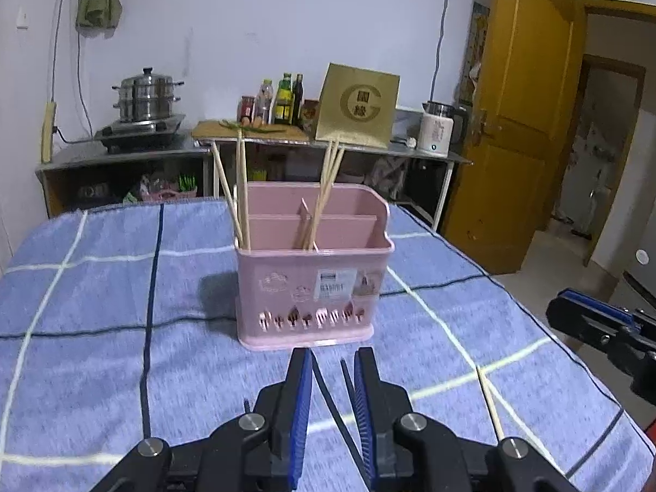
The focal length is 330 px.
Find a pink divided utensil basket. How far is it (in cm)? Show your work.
Position in the image: (299, 297)
Opposite edges: (237, 266), (386, 266)
Size in the image = 386 − 237 = 149 px
Physical size ≈ 13.7 cm
Distance = focal length × physical size ÷ size in the image = 330 × 13.7 ÷ 149 = 30.3 cm
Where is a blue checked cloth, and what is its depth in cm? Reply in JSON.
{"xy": [82, 360], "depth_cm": 25.2}
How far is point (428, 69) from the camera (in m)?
1.54
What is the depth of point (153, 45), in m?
1.11
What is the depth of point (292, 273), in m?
0.29
